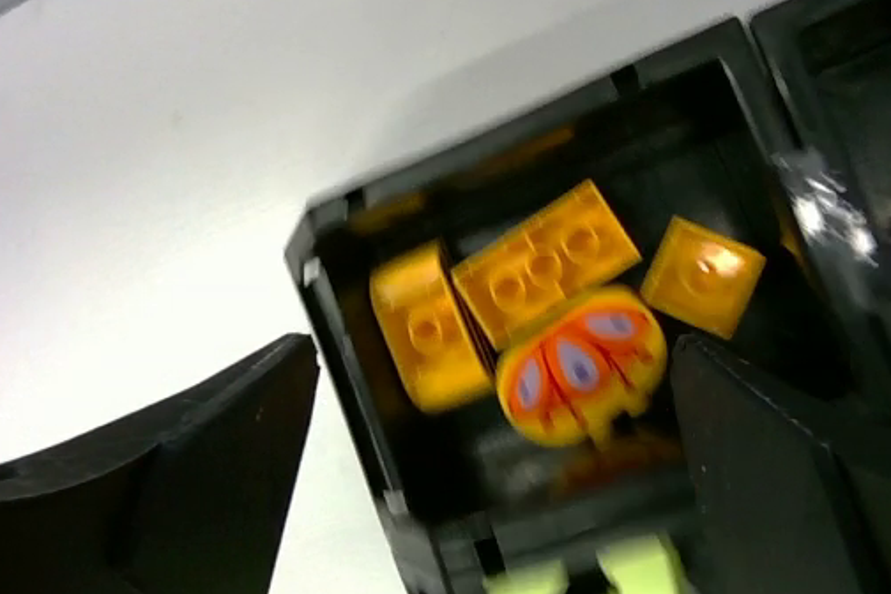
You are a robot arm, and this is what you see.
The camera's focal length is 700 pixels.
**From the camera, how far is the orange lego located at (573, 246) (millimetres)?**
255 millimetres

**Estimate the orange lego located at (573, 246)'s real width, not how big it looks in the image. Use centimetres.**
3.2 centimetres

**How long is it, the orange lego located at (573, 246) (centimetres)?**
6.3 centimetres

